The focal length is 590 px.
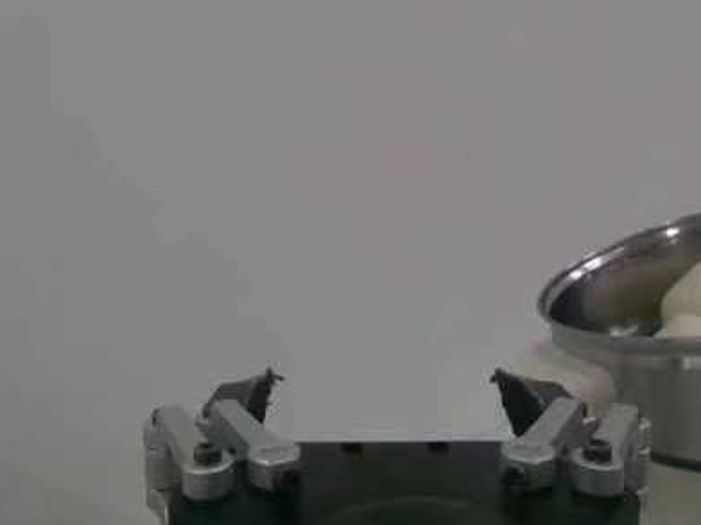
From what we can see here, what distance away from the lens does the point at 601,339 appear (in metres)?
0.321

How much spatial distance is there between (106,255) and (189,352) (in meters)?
0.145

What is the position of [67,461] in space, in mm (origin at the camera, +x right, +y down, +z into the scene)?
(-335, 234, 700)

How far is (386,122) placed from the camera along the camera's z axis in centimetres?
67.8

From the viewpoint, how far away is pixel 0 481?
2.279 ft

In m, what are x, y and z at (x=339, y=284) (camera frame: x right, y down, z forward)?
(-0.013, 0.025, 0.703)

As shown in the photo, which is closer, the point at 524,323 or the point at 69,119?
the point at 69,119

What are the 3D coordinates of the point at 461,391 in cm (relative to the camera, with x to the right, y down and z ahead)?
(13.9, 16.1, 74.3)

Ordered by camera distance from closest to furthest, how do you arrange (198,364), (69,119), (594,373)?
(594,373)
(69,119)
(198,364)

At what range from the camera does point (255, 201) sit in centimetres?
67.6

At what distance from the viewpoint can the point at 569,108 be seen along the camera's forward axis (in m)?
0.699

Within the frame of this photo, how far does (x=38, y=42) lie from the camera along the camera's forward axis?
24.45 inches

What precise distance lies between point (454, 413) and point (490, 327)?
0.118 m

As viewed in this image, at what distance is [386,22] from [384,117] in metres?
0.106

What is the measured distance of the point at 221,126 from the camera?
658 mm

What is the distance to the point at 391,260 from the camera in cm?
70.5

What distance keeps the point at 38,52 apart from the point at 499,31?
511mm

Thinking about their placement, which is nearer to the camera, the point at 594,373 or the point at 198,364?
the point at 594,373

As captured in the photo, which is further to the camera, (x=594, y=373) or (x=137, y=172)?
(x=137, y=172)

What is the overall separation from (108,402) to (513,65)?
61.7cm

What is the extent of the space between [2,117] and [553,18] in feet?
2.060

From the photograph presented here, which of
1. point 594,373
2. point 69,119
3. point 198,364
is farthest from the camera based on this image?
point 198,364

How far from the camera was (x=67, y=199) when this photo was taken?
0.651 metres
